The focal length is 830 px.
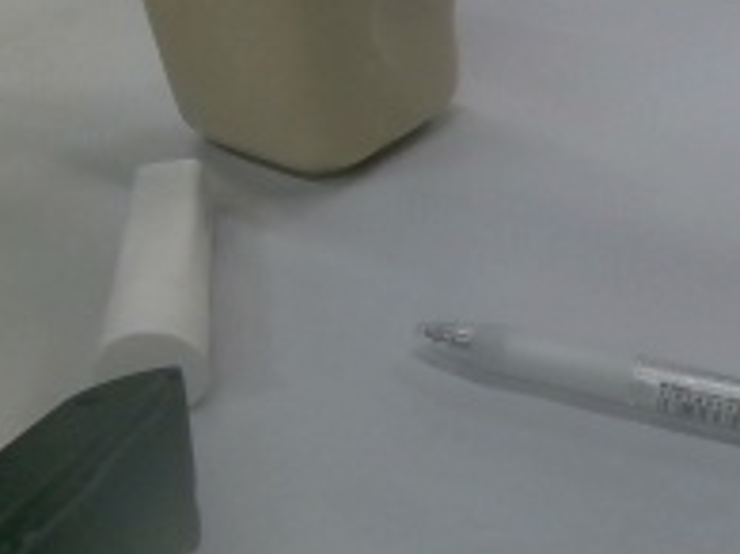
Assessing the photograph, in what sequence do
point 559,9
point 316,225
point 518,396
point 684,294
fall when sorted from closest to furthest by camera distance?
1. point 518,396
2. point 684,294
3. point 316,225
4. point 559,9

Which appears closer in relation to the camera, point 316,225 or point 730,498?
point 730,498

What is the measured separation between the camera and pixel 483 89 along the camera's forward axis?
0.32 metres

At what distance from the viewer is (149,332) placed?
18.4 cm

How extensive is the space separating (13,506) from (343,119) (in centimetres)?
20.6

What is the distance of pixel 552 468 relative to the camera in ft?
0.55

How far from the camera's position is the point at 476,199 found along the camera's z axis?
10.15 inches

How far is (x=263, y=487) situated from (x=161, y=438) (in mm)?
97

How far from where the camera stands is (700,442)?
0.548 ft

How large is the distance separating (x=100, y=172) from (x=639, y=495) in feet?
0.70

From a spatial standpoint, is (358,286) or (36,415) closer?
(36,415)

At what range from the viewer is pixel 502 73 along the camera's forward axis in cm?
33.0

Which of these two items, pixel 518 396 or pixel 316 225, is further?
pixel 316 225

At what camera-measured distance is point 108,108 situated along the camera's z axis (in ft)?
1.12

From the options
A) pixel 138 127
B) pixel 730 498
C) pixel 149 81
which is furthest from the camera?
pixel 149 81

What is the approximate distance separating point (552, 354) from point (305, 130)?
0.374ft

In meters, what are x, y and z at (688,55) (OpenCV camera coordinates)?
(0.130, -0.091, 0.329)

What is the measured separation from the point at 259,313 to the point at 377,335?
0.03 metres

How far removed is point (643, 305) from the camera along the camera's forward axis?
0.677 feet

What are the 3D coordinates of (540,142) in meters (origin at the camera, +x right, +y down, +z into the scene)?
(0.059, -0.046, 0.282)

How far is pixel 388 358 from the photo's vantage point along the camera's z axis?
20.2cm

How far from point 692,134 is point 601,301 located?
0.328 feet

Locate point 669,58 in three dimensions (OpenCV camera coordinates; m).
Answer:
(0.121, -0.088, 0.326)
